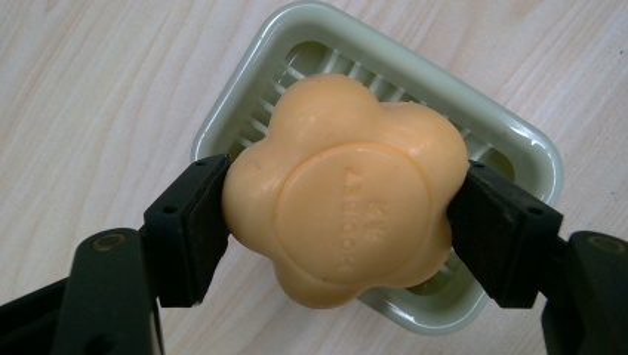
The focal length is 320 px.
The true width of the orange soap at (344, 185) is 6 cm.
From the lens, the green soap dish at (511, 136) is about 11 cm away.
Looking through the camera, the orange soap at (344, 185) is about 8 cm away.
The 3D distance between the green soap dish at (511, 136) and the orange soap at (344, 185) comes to 7 cm.
